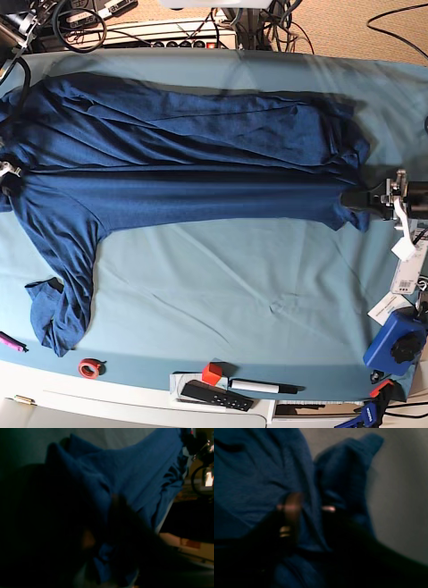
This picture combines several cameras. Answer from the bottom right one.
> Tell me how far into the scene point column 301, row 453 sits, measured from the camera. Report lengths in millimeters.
About 109 millimetres.
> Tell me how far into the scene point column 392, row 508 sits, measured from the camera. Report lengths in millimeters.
About 105 millimetres.
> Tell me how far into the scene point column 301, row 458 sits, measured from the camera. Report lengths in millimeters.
About 108 millimetres.
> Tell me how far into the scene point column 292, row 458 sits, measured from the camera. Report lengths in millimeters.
About 111 millimetres.
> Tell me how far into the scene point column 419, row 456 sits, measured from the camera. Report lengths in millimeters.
About 104 millimetres.
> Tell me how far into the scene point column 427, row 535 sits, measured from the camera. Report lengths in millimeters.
About 98 millimetres.
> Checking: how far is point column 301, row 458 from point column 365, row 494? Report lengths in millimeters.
My estimate is 63 millimetres.
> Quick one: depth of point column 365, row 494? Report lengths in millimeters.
It's about 102 millimetres away.
